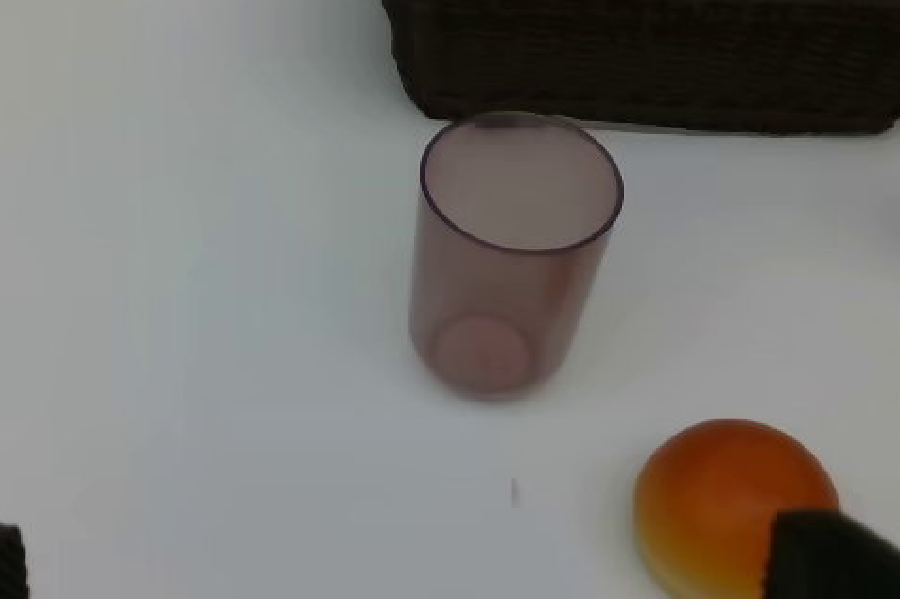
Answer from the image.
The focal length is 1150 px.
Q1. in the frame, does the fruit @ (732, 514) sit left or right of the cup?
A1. right

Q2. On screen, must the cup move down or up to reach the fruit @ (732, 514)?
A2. down

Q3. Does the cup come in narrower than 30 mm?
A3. No

